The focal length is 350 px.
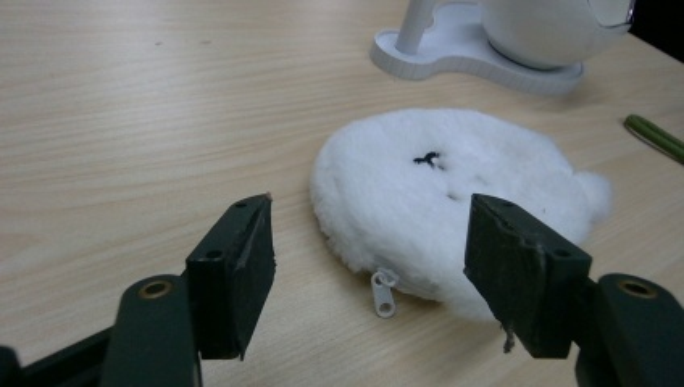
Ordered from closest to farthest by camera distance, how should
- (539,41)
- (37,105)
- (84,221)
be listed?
(84,221)
(37,105)
(539,41)

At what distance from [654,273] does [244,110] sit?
0.901ft

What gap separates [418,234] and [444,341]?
0.050 meters

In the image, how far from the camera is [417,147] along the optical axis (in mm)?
201

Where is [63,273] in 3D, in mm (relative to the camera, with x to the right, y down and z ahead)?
(-112, 32, 139)

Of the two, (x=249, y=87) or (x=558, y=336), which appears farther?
(x=249, y=87)

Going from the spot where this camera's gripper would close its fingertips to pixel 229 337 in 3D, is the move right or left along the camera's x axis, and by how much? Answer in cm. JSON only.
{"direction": "left", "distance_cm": 3.2}

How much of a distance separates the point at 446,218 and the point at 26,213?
0.187 m

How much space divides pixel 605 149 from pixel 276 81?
276 millimetres

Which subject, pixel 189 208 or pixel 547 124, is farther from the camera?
pixel 547 124

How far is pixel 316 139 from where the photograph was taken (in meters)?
0.222

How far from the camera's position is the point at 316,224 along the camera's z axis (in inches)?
7.14

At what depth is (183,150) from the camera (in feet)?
0.631

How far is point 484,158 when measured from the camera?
0.208 m

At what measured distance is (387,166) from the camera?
0.185 metres

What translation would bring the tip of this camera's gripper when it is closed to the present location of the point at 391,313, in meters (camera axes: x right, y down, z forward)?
(0.013, 0.046, 0.044)

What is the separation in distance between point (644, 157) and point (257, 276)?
0.356 m

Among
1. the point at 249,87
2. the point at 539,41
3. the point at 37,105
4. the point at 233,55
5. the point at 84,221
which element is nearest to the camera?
the point at 84,221

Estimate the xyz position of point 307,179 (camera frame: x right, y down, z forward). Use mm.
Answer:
(-20, -8, 199)

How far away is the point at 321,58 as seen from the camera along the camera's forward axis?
28.3cm

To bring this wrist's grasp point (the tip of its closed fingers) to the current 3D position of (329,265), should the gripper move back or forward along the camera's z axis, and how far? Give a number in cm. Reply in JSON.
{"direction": "forward", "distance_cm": 5.5}

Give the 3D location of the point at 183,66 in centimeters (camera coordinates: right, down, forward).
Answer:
(-10.8, -8.6, 23.7)

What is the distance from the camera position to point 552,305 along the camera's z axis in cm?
7.0

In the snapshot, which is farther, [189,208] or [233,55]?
[233,55]

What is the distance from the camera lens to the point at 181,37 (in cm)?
25.8

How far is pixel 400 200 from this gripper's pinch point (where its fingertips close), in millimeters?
60

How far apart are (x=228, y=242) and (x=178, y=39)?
0.241 m
